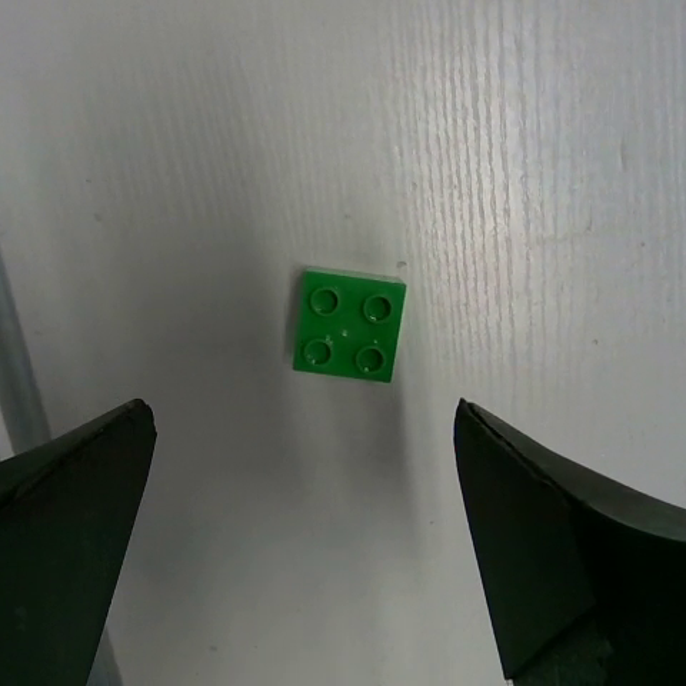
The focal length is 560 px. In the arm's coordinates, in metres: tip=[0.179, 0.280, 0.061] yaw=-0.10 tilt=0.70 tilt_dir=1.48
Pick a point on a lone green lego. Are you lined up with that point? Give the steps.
Lone green lego: pixel (350, 323)
Spot straight below the gripper: (309, 372)
Gap right in the image ≈ 0.013 m
Gap up in the image ≈ 0.020 m
Image right, in the arm's axes = (cos(yaw), sin(yaw)) = (cos(-0.10), sin(-0.10)) = (0.995, -0.100)
Image up, in the arm's axes = (-sin(yaw), cos(yaw)) = (0.100, 0.995)
Move = gap right * image right + gap up * image up = 0.013 * (0.995, -0.100) + 0.020 * (0.100, 0.995) = (0.015, 0.019) m
Goal = tip + move = (0.179, 0.280) + (0.015, 0.019) = (0.194, 0.299) m
Distance to move = sqrt(0.015^2 + 0.019^2) = 0.024 m
Lined up (within 0.02 m)? 0.024 >= 0.02, so no
